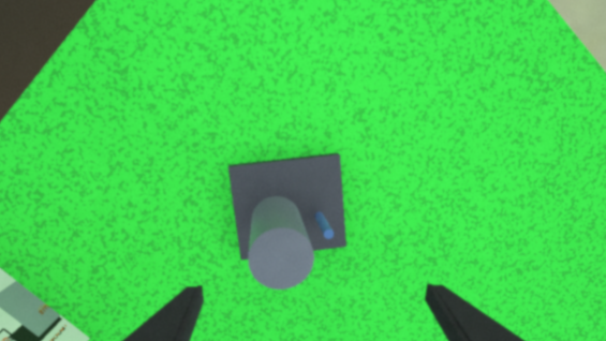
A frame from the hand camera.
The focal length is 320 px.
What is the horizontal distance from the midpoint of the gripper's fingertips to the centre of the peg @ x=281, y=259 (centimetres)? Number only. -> 1.3
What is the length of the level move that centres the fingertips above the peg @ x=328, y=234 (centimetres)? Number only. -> 1.7
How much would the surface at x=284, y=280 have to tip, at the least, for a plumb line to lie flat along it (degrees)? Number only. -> 90
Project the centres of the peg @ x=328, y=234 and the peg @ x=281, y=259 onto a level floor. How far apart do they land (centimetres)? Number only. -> 2.9
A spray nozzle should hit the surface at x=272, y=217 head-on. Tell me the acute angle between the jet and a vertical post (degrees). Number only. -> 90
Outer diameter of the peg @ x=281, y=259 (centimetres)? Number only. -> 3.3
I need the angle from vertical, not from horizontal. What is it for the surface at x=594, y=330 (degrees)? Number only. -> 90
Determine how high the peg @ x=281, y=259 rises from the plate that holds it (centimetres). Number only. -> 5.8
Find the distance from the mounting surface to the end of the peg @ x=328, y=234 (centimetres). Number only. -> 3.2
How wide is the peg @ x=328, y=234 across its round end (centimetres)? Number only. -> 0.6
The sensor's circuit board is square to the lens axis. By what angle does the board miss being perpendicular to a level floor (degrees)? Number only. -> 77
